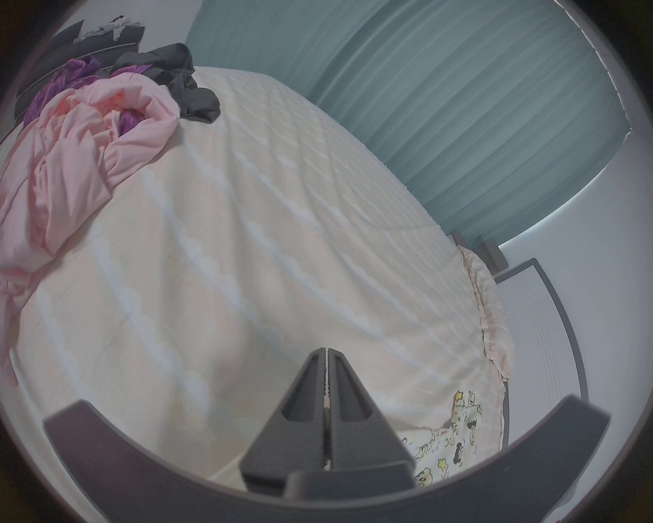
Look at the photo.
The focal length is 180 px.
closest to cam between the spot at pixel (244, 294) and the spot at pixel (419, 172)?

The spot at pixel (244, 294)

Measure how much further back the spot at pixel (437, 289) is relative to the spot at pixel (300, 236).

19.5 centimetres

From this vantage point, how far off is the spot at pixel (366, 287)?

24.9 centimetres

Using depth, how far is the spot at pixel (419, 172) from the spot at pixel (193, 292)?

130.8 centimetres

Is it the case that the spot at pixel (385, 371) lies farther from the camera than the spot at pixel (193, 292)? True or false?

True

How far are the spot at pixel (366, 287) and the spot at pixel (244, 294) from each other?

16.7 centimetres

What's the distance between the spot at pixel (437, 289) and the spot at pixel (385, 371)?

32.3 centimetres

